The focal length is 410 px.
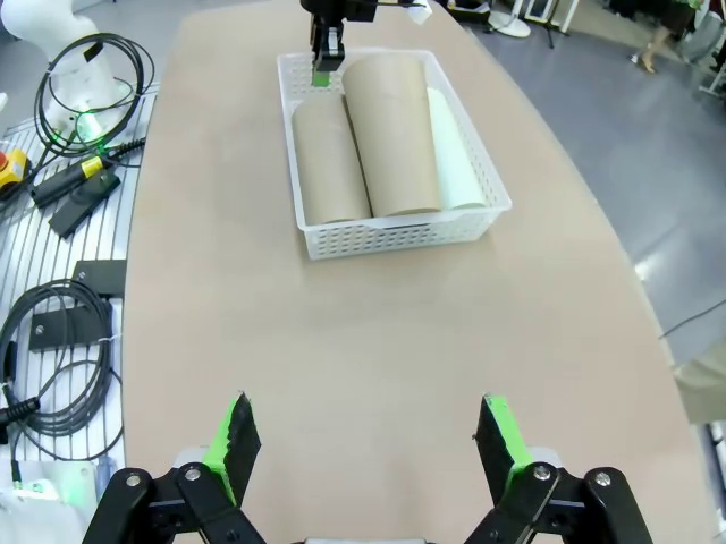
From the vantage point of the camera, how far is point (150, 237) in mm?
420

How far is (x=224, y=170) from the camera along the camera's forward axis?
47.5cm

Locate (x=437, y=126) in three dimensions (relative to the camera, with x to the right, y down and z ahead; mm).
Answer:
(78, -170, 414)

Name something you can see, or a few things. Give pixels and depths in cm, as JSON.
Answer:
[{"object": "mint cup", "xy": [454, 146], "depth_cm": 41.0}, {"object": "basket", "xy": [391, 232], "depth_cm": 39.5}]

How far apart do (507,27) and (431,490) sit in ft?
9.915

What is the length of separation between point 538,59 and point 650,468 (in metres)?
2.738

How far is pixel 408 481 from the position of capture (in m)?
0.326

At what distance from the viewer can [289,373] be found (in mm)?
363

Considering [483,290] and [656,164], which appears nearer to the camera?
[483,290]

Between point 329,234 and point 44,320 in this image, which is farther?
point 44,320

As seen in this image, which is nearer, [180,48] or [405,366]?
[405,366]

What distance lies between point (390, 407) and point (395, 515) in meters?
0.097

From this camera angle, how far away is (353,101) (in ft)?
1.219

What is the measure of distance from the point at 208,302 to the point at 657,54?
4.643m

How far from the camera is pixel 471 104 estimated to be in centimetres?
58.5

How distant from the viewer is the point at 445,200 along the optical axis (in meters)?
0.389

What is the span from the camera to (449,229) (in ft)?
1.353

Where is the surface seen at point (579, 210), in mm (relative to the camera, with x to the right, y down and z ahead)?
(289, -102, 498)
